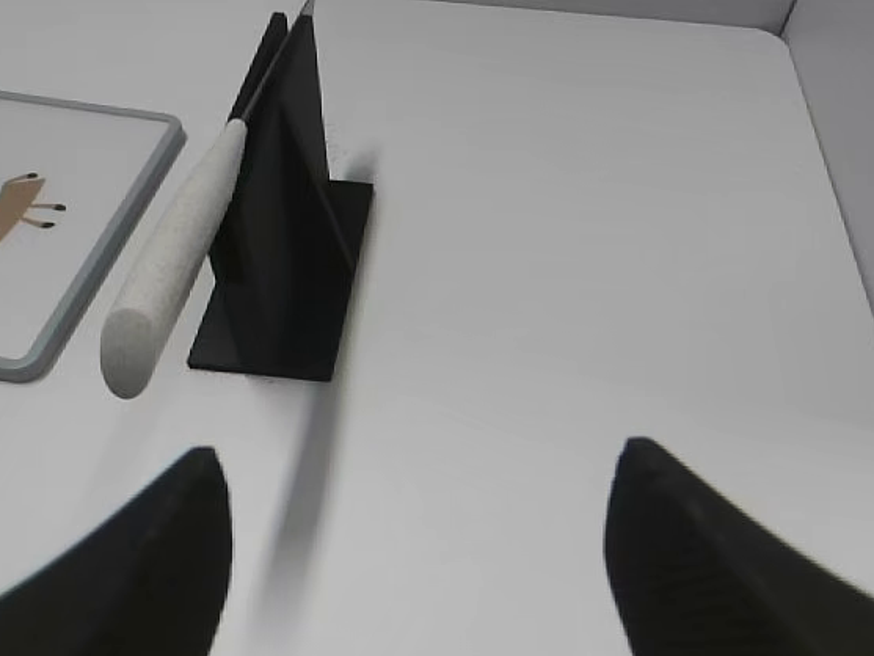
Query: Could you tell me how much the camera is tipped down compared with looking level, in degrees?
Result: 52
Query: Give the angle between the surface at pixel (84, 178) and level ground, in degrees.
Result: 1
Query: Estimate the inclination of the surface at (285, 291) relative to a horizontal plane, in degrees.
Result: 89
